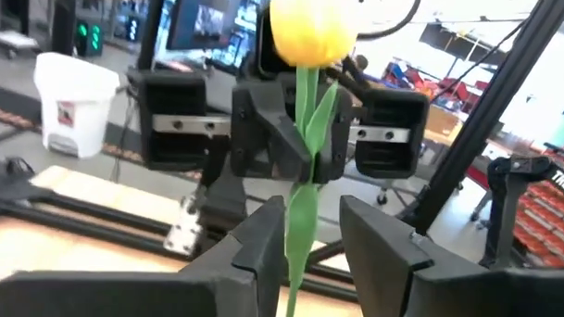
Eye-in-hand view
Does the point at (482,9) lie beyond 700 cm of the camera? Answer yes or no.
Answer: No
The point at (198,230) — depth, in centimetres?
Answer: Approx. 62.8 cm
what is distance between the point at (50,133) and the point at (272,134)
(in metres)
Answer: Approx. 2.511 m
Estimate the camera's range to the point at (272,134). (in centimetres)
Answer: Approx. 15.8 cm
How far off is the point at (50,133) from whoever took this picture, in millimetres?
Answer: Approx. 2080 mm
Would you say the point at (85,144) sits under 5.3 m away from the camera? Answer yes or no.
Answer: Yes
